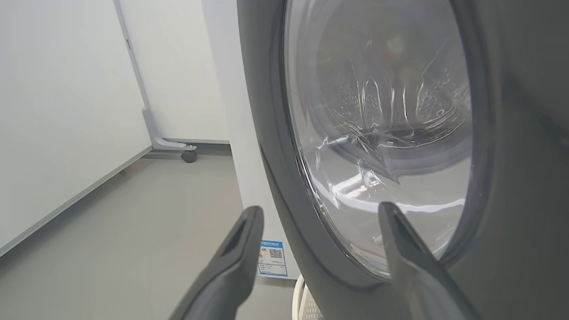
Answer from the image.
In terms of distance from the camera, by what margin does the spot at (198, 256) exceed the blue energy sticker @ (272, 257)?
(A) 156mm (B) 326mm (C) 678mm
A
If you measured from the camera, how much farther would the spot at (173, 117) be than the spot at (108, 8)?
(A) 203mm (B) 64mm (C) 94mm (D) 138mm
A
dist the blue energy sticker @ (272, 257) to the spot at (198, 256)?
(A) 260mm (B) 558mm (C) 1198mm
A
